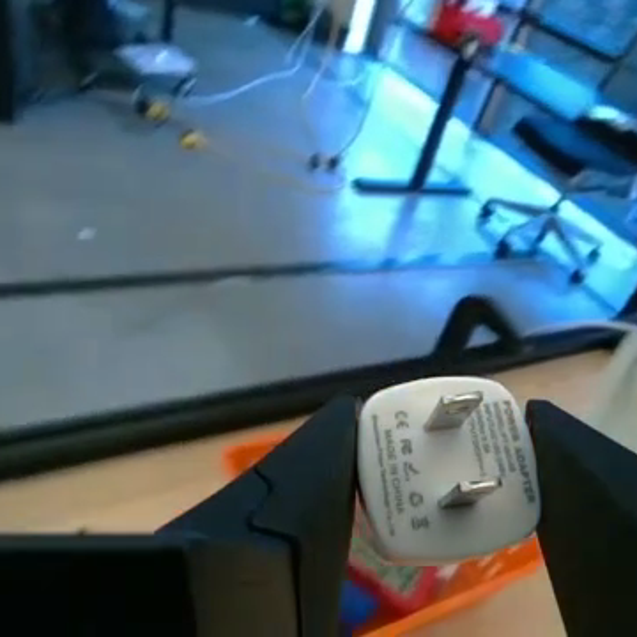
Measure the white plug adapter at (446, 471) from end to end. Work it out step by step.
True size: about 2.9 cm
Edges: (433, 377), (459, 559)
Size in the image = sqrt((459 - 433)^2 + (559 - 377)^2) = 184 px
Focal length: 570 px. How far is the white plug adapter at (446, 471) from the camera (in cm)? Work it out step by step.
Distance = focal length * true size / size in the image = 570 * 2.9 / 184 = 9.0 cm
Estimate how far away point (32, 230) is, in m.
1.819
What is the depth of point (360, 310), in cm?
207.9
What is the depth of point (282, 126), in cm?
319.7
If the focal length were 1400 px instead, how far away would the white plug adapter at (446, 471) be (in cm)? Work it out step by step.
Distance = focal length * true size / size in the image = 1400 * 2.9 / 184 = 22.1 cm
